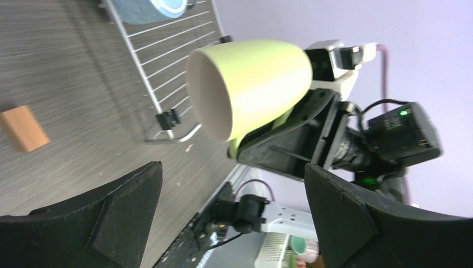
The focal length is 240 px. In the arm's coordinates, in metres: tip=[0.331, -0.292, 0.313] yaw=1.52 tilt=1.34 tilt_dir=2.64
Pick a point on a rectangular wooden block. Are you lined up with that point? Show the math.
Rectangular wooden block: pixel (18, 121)
Spot straight below the gripper: (16, 172)
Offset right in the image ≈ -0.015 m
Offset up in the image ≈ 0.056 m
Image right, in the arm's axes = (cos(yaw), sin(yaw)) = (cos(1.52), sin(1.52)) = (0.051, 0.999)
Image up, in the arm's axes = (-sin(yaw), cos(yaw)) = (-0.999, 0.051)
Move = offset right · image right + offset up · image up = -0.015 · (0.051, 0.999) + 0.056 · (-0.999, 0.051) = (-0.057, -0.012) m
New position = tip + move = (0.331, -0.292) + (-0.057, -0.012) = (0.274, -0.304) m
Length of the move = √((-0.057)² + (-0.012)²) = 0.058 m
Lined up (within 0.02 m)? 0.058 ≥ 0.02, so no
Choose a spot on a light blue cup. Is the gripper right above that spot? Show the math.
Light blue cup: pixel (138, 11)
Spot straight below the gripper: (16, 172)
Offset right in the image ≈ 0.069 m
Offset up in the image ≈ 0.227 m
Image right, in the arm's axes = (cos(yaw), sin(yaw)) = (cos(1.52), sin(1.52)) = (0.051, 0.999)
Image up, in the arm's axes = (-sin(yaw), cos(yaw)) = (-0.999, 0.051)
Move = offset right · image right + offset up · image up = 0.069 · (0.051, 0.999) + 0.227 · (-0.999, 0.051) = (-0.223, 0.081) m
New position = tip + move = (0.331, -0.292) + (-0.223, 0.081) = (0.108, -0.211) m
Length of the move = √((-0.223)² + 0.081²) = 0.237 m
Lined up (within 0.02 m)? 0.237 ≥ 0.02, so no
